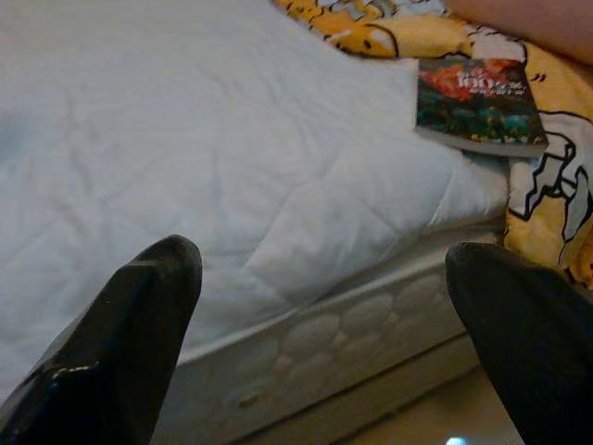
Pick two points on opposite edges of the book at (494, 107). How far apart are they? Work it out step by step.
True size ≈ 14.5 cm
Endpoints: (417, 104), (536, 109)
Size in the image = √((536 − 417)² + (109 − 104)²) = 119 px
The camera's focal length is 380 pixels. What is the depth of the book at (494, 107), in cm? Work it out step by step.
Depth = focal length × true size ÷ size in the image = 380 × 14.5 ÷ 119 = 46.3 cm
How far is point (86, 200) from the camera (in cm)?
31.8
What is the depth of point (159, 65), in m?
0.523
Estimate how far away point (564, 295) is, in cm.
6.8
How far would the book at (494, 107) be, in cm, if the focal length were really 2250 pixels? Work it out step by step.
Depth = focal length × true size ÷ size in the image = 2250 × 14.5 ÷ 119 = 274.2 cm
